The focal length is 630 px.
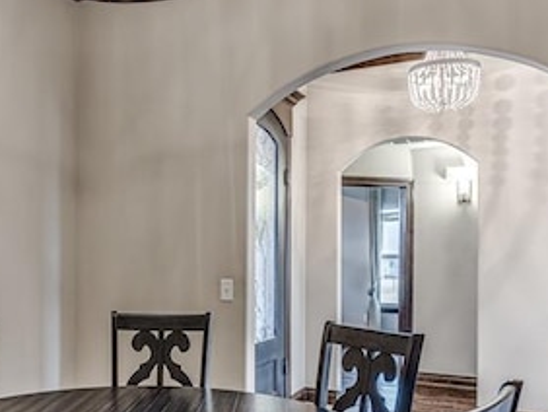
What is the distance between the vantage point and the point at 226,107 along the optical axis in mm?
3508

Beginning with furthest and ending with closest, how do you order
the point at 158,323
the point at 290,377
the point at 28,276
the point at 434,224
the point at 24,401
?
the point at 434,224, the point at 290,377, the point at 28,276, the point at 158,323, the point at 24,401

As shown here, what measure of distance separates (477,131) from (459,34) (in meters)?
2.55

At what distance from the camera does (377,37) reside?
10.6 ft

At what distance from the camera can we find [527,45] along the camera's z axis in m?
2.95

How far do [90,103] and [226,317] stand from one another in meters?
1.56

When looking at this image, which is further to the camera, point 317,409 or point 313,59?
point 313,59

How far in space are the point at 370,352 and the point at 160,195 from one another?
73.8 inches

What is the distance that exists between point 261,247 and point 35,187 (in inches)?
75.0

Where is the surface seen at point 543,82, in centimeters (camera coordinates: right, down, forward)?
(199, -91, 530)

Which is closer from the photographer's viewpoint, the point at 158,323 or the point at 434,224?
the point at 158,323

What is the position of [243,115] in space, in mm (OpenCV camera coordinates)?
(-184, -478, 3469)

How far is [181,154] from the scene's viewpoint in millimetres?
3594

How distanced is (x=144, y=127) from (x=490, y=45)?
183cm

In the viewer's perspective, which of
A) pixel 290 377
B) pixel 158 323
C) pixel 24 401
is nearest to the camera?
pixel 24 401

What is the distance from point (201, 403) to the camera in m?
2.09

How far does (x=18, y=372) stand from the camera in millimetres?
3215

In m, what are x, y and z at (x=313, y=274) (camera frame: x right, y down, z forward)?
(0.33, 0.65, 5.86)

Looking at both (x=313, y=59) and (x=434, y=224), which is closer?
(x=313, y=59)

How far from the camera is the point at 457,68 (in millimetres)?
4722

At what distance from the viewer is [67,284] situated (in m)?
3.64

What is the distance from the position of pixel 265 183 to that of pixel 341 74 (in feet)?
3.99

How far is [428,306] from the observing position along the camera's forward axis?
7190 millimetres
